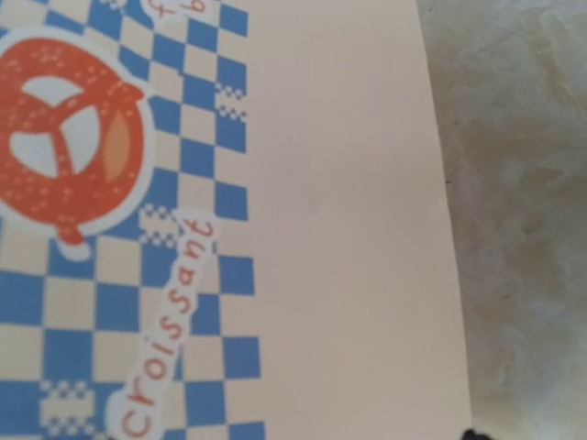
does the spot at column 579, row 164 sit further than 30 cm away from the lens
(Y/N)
N

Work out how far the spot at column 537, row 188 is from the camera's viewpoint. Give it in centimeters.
24

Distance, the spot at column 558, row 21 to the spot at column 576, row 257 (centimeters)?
15

